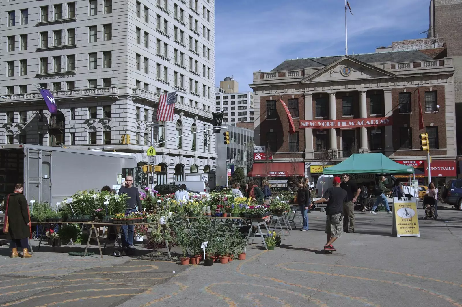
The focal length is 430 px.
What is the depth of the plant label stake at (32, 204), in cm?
1206.2
